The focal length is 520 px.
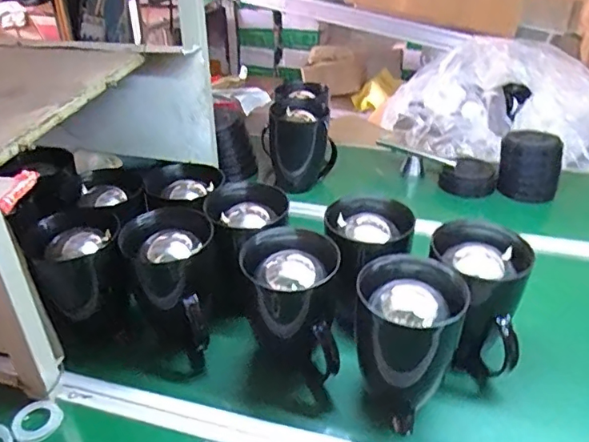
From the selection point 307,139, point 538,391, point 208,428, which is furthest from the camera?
point 307,139

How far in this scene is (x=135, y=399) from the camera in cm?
69.8

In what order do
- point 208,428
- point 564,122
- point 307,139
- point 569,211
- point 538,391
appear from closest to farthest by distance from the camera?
point 208,428
point 538,391
point 307,139
point 569,211
point 564,122

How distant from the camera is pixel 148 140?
121.1 cm

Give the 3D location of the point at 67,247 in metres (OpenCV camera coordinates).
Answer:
(-0.316, 0.037, 0.713)

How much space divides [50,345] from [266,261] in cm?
31.6

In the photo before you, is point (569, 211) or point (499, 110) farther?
point (499, 110)

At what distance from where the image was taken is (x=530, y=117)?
1.763 metres

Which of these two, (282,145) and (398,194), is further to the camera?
(398,194)

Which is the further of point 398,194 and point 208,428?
point 398,194

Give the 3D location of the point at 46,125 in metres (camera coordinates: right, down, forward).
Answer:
(-0.361, -0.139, 0.746)

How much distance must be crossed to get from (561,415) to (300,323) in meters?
0.379

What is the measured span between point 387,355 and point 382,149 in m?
0.768

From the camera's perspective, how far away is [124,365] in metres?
0.762

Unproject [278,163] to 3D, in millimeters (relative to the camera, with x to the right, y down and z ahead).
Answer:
(-35, -126, 1140)

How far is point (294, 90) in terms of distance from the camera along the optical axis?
1.252 m

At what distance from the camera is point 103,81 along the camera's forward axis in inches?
33.72

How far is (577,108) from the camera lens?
159.0 centimetres

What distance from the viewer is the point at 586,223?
1232mm

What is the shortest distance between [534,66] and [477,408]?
1.389 metres

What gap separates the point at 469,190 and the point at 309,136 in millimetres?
404

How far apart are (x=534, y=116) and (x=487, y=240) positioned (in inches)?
48.10

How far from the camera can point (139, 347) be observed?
0.764 meters
